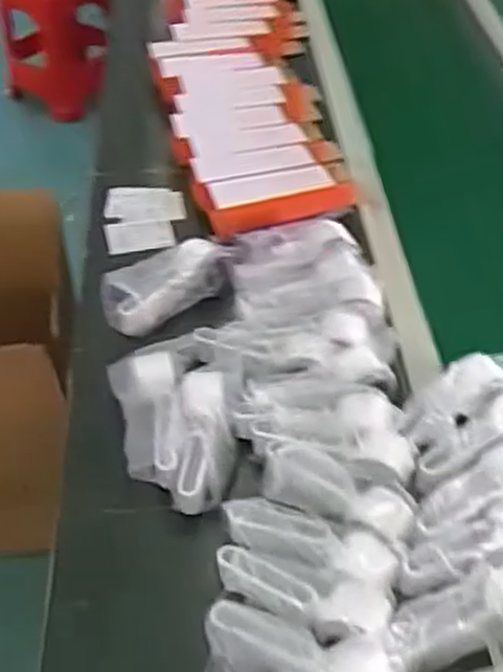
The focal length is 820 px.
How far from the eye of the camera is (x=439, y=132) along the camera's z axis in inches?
64.62

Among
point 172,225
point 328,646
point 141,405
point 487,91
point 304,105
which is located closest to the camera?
point 328,646

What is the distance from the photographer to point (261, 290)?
3.327ft

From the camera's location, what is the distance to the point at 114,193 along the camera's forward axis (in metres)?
1.260

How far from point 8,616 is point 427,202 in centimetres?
116.9

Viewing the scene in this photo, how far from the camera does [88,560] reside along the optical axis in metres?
0.834

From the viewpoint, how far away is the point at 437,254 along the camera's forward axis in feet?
5.835

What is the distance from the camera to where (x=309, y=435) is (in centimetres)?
87.5

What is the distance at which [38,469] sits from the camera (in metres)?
1.499

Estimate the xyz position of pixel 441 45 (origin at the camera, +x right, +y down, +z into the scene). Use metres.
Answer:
(0.374, -0.570, 1.640)

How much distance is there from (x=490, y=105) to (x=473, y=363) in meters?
0.829

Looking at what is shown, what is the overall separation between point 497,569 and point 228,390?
0.332m

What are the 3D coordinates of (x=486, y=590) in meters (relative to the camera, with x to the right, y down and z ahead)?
(0.208, 0.225, 0.729)

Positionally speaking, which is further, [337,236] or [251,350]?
[337,236]

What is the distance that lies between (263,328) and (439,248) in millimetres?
883

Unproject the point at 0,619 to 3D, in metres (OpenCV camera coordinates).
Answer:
(-0.475, 0.535, 1.539)

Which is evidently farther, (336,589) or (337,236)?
(337,236)

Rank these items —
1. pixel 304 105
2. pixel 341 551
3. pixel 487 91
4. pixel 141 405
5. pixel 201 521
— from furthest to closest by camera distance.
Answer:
pixel 487 91 → pixel 304 105 → pixel 141 405 → pixel 201 521 → pixel 341 551

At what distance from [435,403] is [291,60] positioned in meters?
0.957

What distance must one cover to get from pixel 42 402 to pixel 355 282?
0.611m

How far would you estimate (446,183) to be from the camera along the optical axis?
168.5 centimetres

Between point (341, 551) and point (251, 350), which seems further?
point (251, 350)

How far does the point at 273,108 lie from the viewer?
4.409 ft
